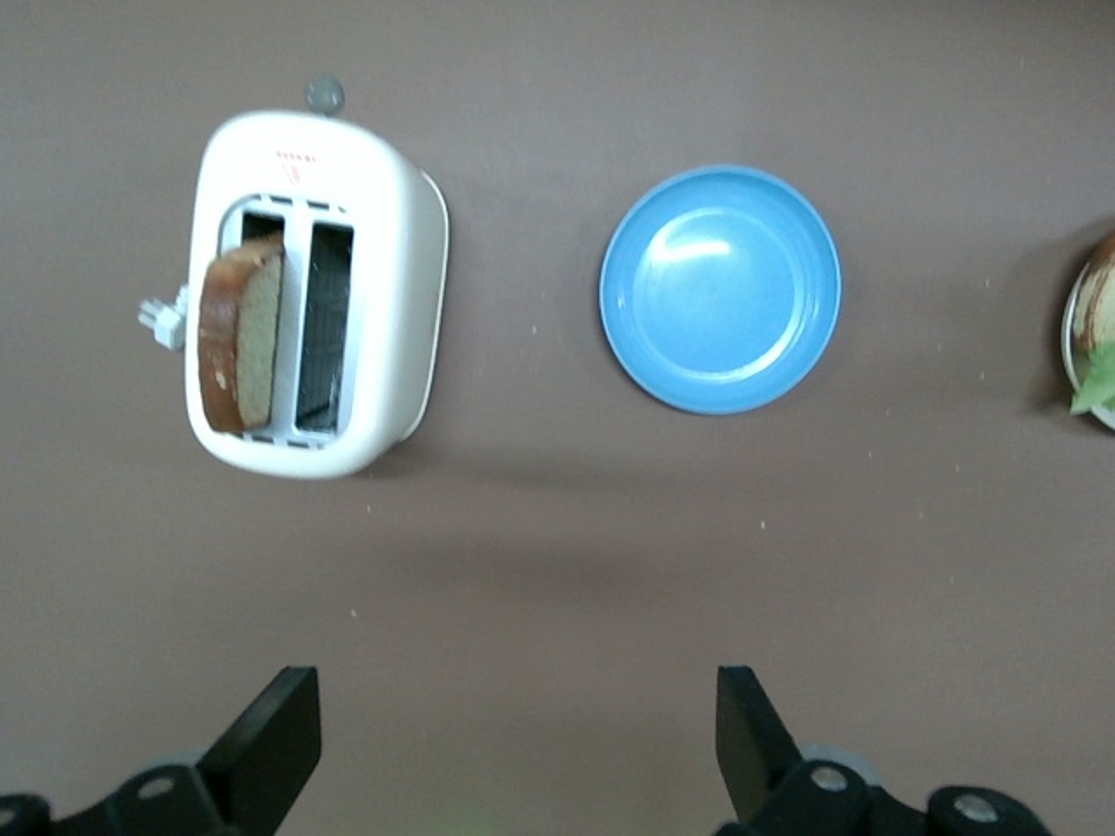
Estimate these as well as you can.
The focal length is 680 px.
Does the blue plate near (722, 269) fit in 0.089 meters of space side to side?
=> No
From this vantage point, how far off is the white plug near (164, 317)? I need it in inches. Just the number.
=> 21.1
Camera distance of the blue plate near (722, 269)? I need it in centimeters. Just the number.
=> 56.4
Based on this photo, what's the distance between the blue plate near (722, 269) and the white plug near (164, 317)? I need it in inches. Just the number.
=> 17.9
